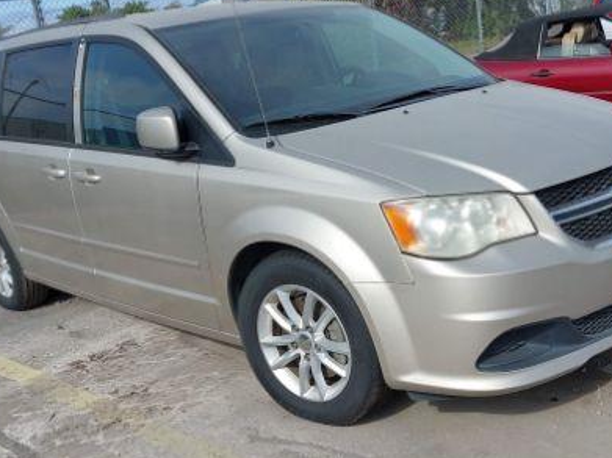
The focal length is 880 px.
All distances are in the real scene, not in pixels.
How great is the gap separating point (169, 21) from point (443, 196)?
1.97m

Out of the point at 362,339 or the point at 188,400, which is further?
the point at 188,400

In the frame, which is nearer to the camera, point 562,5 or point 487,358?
point 487,358

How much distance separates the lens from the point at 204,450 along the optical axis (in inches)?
145

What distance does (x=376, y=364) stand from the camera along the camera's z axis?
3363 mm

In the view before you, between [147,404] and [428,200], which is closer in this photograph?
[428,200]

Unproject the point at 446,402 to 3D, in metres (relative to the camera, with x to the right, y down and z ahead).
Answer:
(0.60, 0.74, 3.74)

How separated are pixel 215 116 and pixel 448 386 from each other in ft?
5.08

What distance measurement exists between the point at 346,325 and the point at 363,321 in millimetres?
102

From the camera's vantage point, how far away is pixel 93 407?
168 inches

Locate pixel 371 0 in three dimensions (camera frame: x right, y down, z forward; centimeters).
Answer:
(101, -352, 1355)

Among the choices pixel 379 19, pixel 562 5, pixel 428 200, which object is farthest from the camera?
pixel 562 5

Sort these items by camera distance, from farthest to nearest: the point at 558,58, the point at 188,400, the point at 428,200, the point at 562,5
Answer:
the point at 562,5, the point at 558,58, the point at 188,400, the point at 428,200

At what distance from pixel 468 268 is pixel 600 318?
0.66 metres

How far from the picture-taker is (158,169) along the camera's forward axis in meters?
4.06

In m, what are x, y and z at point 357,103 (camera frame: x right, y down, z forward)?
(0.24, -0.58, 4.06)

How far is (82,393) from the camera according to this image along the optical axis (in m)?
4.46

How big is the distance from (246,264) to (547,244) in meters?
1.30

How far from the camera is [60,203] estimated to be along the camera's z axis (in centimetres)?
484

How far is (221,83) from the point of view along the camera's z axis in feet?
13.1

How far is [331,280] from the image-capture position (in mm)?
3368

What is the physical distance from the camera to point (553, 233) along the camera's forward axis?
3179mm

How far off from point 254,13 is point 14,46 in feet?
5.43
